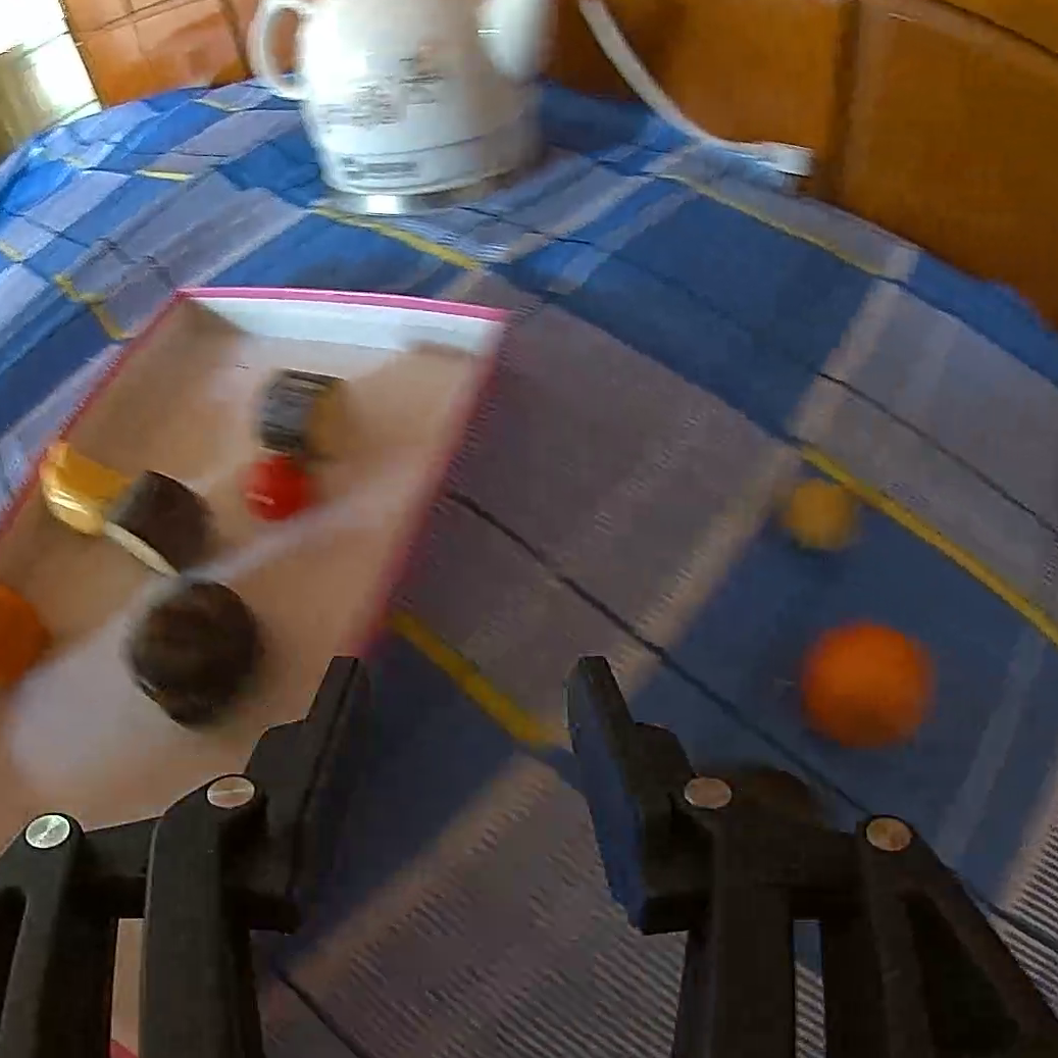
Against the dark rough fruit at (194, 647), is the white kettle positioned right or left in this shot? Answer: right
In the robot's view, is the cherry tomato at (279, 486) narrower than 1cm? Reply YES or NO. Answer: NO
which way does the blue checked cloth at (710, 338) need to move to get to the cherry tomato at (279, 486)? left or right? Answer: left
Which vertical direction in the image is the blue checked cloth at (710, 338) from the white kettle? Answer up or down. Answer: down
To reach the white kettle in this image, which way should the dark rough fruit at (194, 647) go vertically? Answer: up
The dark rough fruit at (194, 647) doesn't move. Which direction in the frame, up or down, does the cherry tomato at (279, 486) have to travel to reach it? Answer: down
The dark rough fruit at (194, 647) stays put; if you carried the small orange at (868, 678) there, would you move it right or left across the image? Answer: left
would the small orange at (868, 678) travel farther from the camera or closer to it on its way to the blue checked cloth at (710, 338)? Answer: farther
